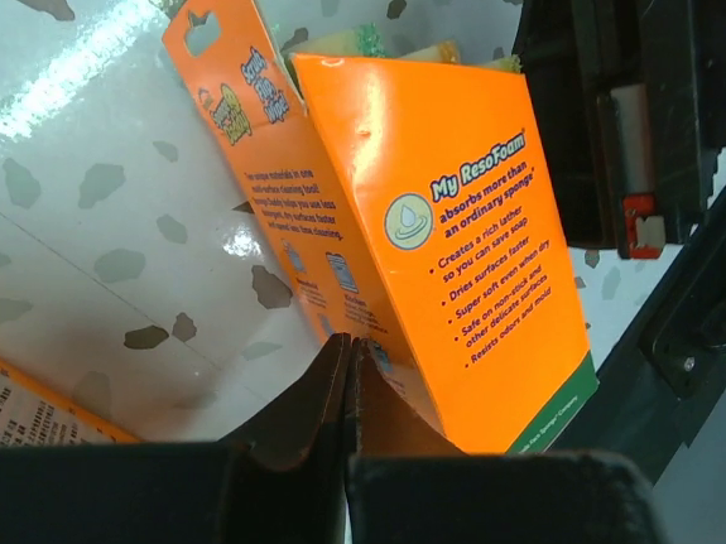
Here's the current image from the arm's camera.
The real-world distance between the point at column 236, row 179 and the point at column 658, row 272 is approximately 26.0 cm.
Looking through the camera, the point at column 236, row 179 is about 17.4 cm away.
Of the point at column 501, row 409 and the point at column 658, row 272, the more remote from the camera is the point at column 658, row 272.
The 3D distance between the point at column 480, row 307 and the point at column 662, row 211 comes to 5.3 cm.
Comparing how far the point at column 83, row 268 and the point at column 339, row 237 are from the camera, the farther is the point at column 83, row 268.
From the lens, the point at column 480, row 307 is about 13.5 cm away.
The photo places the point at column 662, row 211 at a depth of 12.4 cm.
